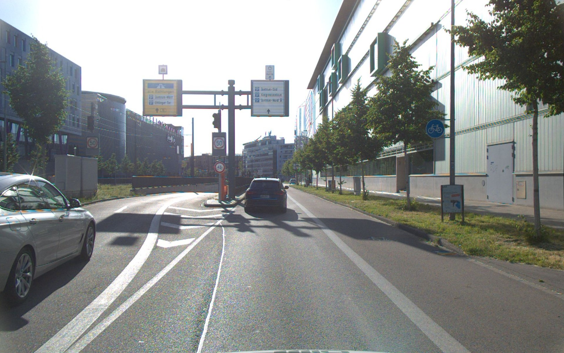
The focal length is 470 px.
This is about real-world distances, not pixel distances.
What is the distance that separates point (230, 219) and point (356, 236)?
5418 millimetres

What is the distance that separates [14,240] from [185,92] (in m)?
27.5

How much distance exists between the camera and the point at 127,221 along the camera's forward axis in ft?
49.5

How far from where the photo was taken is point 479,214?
16.5 m

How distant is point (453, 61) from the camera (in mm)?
15645

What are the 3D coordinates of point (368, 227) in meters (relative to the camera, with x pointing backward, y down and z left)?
(-14.97, 1.61, -2.60)

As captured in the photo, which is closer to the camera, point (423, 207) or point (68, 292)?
point (68, 292)

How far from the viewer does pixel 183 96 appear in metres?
31.6

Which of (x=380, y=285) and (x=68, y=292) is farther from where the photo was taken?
(x=380, y=285)

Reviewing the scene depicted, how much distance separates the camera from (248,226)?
14.5 m

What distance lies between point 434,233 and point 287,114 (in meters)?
20.2

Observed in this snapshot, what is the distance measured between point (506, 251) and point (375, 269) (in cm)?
354

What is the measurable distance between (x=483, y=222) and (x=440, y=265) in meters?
6.08

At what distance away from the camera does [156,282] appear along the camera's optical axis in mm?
6840

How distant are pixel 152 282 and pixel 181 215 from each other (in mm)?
11411

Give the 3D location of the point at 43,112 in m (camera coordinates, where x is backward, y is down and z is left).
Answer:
(-20.18, -2.48, 10.32)

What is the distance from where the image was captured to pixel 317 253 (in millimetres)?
9698

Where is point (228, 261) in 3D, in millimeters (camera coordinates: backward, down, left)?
(-8657, 1529, 1065)

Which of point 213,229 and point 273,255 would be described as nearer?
point 273,255

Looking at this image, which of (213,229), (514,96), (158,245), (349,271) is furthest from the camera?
(213,229)

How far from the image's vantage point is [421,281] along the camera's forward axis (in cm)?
734

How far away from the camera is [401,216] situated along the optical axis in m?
17.0

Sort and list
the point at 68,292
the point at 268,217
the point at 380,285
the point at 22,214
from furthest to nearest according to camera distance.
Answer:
the point at 268,217 > the point at 380,285 > the point at 68,292 > the point at 22,214
